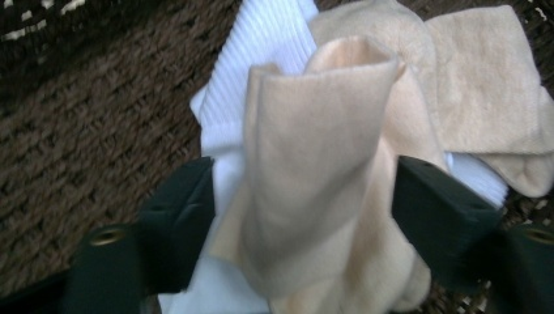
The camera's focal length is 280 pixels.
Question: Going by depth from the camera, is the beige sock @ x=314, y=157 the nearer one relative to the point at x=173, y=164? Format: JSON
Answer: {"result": true}

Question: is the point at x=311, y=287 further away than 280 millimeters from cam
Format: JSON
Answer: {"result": false}

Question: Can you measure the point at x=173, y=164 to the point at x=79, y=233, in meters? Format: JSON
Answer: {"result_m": 0.053}

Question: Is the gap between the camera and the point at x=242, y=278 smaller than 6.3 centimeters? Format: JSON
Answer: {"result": false}

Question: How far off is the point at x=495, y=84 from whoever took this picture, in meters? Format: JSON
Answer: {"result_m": 0.156}

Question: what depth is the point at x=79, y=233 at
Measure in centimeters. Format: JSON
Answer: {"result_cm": 13.4}

